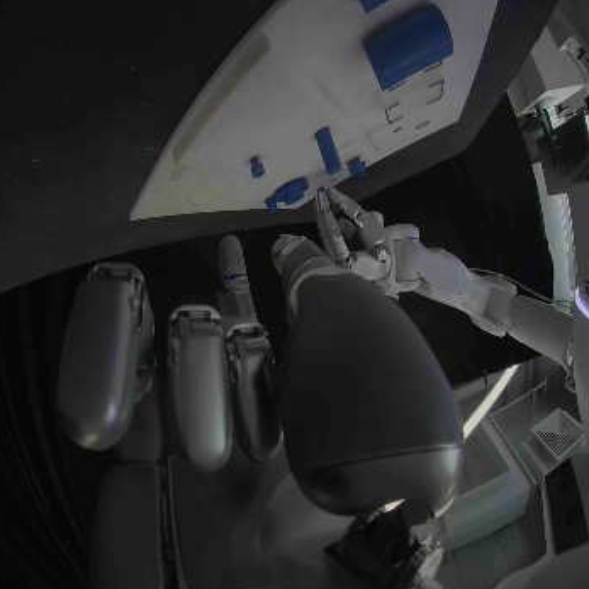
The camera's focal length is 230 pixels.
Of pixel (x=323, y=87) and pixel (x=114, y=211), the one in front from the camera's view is pixel (x=323, y=87).
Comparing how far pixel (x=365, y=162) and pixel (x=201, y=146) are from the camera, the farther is pixel (x=365, y=162).
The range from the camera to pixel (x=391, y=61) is 11.5 centimetres.
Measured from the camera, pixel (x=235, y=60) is 10.7 centimetres away.
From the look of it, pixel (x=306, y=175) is 34.9 centimetres from the camera.
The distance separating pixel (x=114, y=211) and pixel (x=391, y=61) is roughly 27.3 centimetres.
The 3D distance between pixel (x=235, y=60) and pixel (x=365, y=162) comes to 32.5 centimetres.
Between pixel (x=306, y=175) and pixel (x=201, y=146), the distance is 22.8 centimetres.
